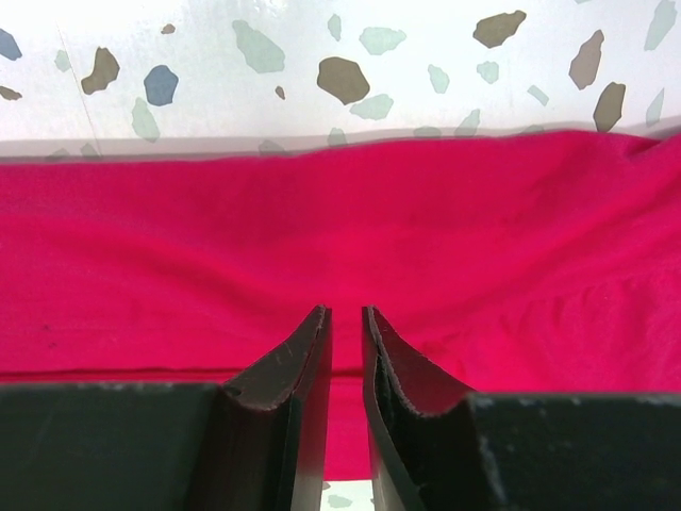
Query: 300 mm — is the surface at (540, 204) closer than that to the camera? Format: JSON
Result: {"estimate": true}
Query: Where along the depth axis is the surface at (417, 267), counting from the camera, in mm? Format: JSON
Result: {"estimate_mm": 209}
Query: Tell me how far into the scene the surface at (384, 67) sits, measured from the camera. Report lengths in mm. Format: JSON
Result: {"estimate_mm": 163}
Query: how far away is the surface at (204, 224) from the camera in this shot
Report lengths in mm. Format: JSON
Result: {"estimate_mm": 188}
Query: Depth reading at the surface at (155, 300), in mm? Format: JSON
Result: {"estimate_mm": 206}
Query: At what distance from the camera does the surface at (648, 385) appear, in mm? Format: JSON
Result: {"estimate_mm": 251}
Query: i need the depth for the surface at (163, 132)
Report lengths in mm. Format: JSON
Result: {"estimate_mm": 171}
